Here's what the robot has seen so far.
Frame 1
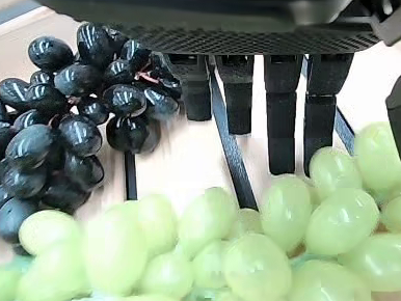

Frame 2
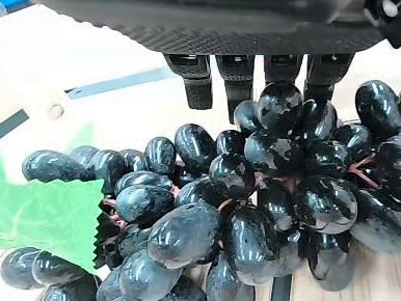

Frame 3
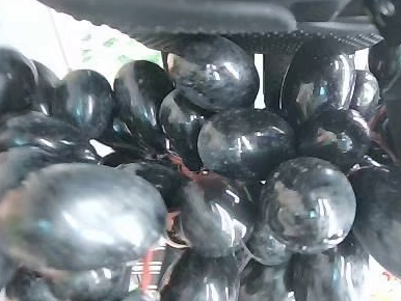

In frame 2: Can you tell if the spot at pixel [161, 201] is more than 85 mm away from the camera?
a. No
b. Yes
b.

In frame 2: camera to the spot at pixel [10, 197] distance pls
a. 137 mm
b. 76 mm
a.

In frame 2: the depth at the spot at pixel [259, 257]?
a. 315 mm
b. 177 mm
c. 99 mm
c.

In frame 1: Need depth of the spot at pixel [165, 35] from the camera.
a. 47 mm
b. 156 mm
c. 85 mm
c.

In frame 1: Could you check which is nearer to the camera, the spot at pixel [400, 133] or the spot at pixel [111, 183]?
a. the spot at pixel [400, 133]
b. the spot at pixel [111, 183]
a.

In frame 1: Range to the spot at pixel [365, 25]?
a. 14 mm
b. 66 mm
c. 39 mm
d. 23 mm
b.

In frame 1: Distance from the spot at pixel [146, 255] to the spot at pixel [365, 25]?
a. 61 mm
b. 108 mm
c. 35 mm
b.

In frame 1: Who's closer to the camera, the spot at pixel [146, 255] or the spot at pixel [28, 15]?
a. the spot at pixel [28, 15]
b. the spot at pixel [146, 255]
b.

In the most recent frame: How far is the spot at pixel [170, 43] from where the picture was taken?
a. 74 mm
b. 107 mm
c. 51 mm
a.

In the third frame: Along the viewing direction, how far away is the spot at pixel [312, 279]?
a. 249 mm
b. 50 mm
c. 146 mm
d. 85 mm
d.

